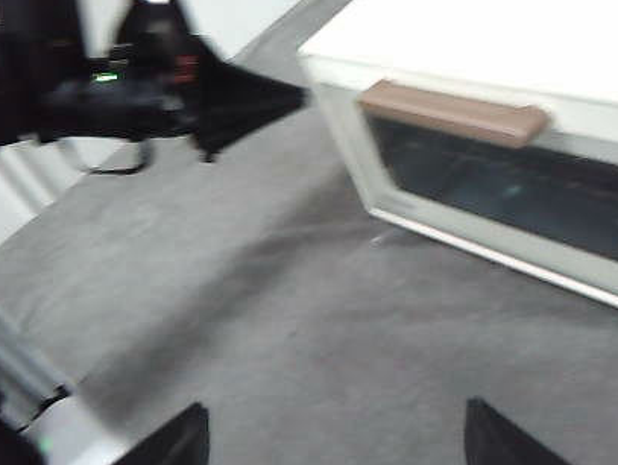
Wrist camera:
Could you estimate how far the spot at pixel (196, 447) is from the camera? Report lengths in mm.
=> 112
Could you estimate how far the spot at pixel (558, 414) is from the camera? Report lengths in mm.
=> 456
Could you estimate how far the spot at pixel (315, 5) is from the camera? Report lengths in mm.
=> 1057
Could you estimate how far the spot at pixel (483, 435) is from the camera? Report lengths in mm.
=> 104
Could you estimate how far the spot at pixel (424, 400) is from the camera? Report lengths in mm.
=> 503
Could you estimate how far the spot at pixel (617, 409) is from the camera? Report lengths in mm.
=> 443
